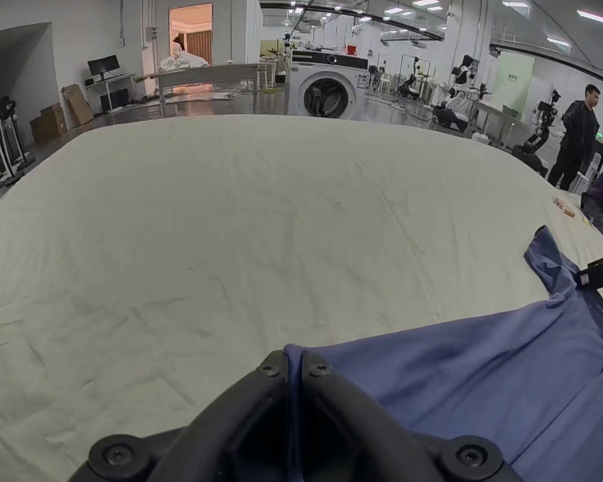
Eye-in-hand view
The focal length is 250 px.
Q: Which sits closer to the camera, the surface at (98, 286) or the surface at (491, 176), in this frame?
A: the surface at (98, 286)
Q: Distance of the surface at (227, 103) from the lens?
A: 3.924 m
Q: What depth does the camera see the surface at (493, 171) at?
A: 0.641 m
